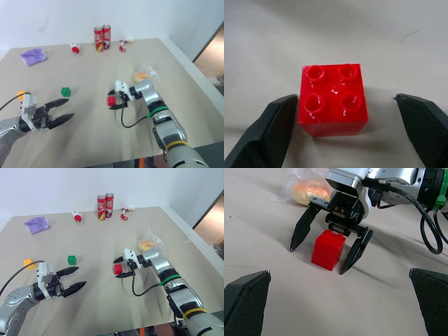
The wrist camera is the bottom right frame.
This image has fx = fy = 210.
In this image, the depth of the surface at (303, 300) is roughly 22cm.
The camera is separated from the surface at (423, 314) by 9cm.
The z-distance from the camera to the red cube at (328, 249) is 26cm.
